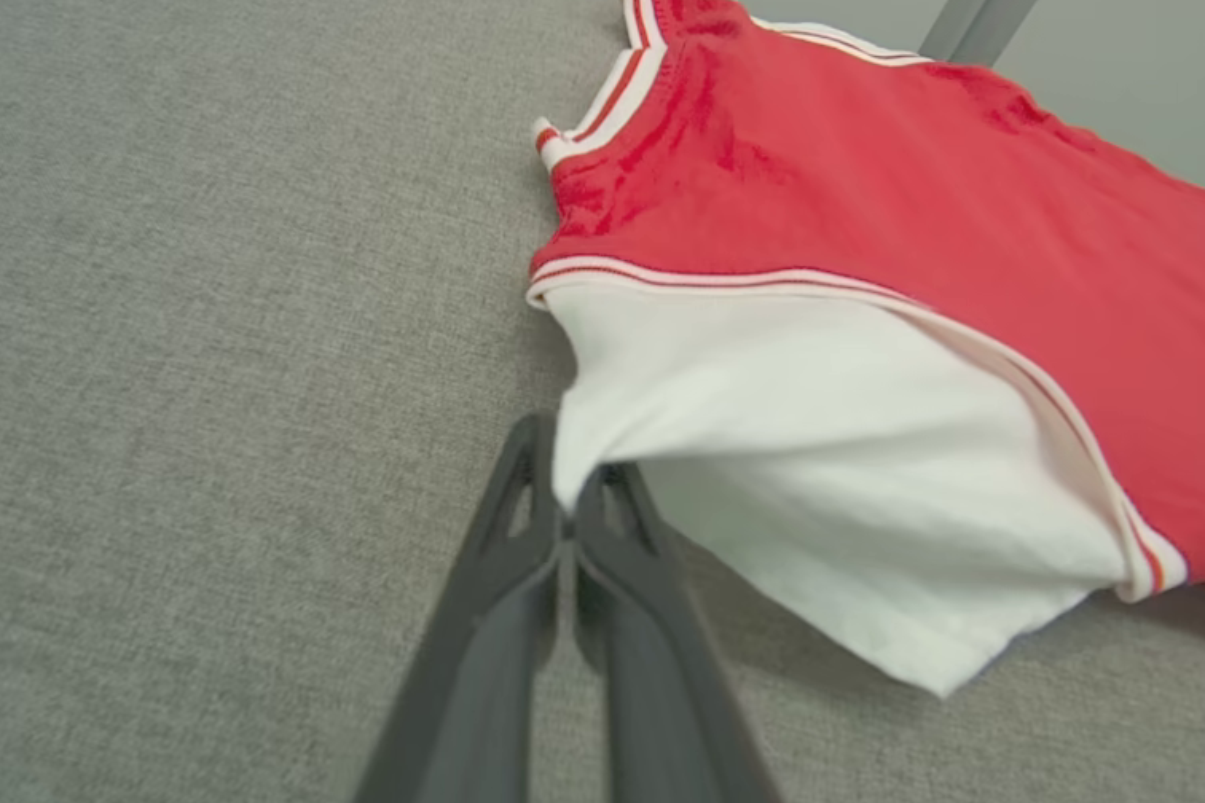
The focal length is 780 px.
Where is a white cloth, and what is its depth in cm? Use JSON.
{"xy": [856, 504], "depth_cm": 14.0}
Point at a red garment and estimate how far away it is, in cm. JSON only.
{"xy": [799, 161], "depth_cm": 25.1}
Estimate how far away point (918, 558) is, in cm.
14.6
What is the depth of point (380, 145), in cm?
22.4
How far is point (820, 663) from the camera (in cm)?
15.7
